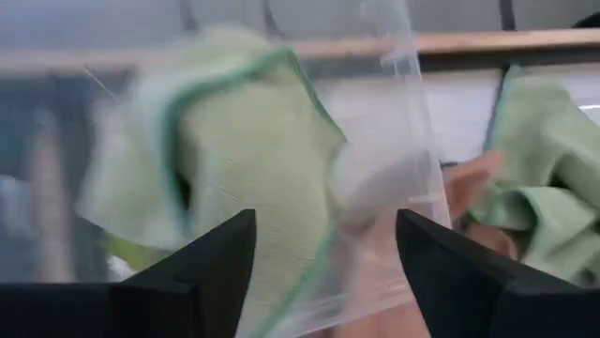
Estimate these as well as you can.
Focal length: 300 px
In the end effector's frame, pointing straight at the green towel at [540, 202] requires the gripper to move down.
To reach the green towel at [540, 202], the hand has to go right.
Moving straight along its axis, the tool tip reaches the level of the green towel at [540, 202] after 16.2 centimeters.
